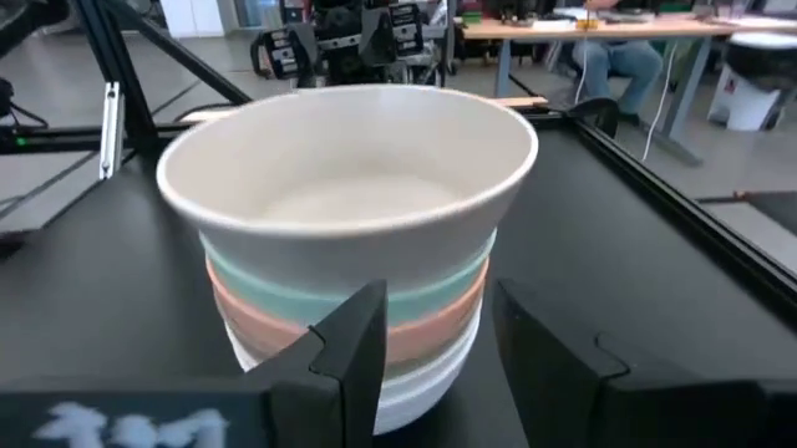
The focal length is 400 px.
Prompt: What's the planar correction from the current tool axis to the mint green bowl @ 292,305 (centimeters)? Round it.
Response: 5 cm to the left, 3 cm down

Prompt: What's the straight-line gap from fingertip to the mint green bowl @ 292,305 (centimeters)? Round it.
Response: roughly 8 cm

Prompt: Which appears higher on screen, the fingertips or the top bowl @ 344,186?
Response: the top bowl @ 344,186

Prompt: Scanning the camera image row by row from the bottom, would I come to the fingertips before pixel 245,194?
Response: yes

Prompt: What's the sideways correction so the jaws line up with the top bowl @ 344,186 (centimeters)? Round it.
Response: 5 cm to the left

